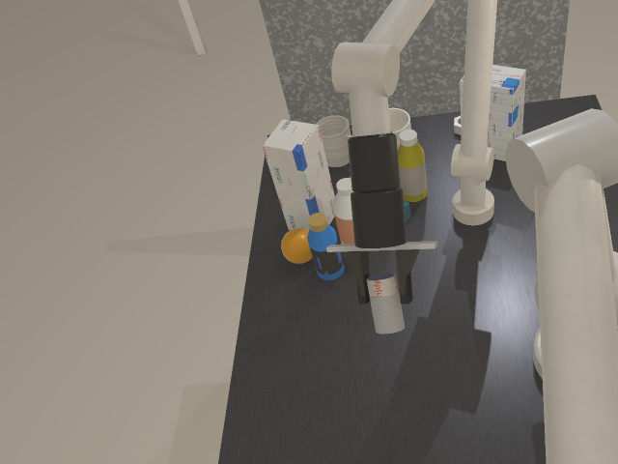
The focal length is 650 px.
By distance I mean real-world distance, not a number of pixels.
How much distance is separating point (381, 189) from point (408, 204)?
45.7 cm

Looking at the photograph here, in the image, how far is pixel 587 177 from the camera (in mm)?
683

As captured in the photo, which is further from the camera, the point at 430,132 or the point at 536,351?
the point at 430,132

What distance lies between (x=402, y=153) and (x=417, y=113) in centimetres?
62.9

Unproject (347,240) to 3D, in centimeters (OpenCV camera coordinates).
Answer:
(6.5, 1.4, 110.6)

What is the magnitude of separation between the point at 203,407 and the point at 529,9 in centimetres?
134.5

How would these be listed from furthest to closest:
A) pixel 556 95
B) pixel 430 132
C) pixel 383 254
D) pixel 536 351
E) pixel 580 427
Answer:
pixel 556 95 > pixel 430 132 > pixel 383 254 > pixel 536 351 > pixel 580 427

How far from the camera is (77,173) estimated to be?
2.748 metres

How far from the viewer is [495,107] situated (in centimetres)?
112.8

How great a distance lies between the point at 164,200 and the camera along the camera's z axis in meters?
2.514

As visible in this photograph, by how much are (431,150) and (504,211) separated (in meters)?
0.215

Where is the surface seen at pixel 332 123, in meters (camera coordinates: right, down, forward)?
(0.047, -0.216, 1.286)

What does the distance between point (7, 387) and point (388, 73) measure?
1833mm

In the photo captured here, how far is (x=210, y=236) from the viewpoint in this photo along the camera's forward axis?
7.630 feet

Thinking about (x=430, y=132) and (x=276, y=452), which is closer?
(x=276, y=452)

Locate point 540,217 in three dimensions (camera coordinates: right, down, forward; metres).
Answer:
(0.245, -0.015, 0.684)

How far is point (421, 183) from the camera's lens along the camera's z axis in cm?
114.8

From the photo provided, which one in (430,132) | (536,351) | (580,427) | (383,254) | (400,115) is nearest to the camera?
(580,427)

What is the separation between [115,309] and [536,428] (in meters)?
1.628

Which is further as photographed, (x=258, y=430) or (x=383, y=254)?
(x=383, y=254)

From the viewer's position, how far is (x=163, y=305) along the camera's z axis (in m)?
2.142

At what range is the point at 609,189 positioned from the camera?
1.106m

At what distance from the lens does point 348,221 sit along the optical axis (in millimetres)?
1069
